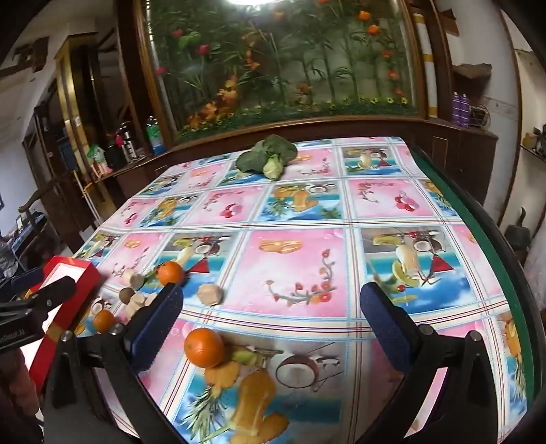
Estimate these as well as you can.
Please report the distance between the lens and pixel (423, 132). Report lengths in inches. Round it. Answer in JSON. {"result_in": 37}
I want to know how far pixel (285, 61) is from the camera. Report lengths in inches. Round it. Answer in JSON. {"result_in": 39}
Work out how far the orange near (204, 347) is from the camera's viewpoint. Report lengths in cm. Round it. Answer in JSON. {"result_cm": 14}
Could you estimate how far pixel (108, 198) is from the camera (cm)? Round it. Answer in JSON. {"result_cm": 174}
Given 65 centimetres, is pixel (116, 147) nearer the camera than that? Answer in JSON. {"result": false}
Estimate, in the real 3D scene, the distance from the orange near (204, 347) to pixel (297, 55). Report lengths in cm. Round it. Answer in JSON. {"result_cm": 141}
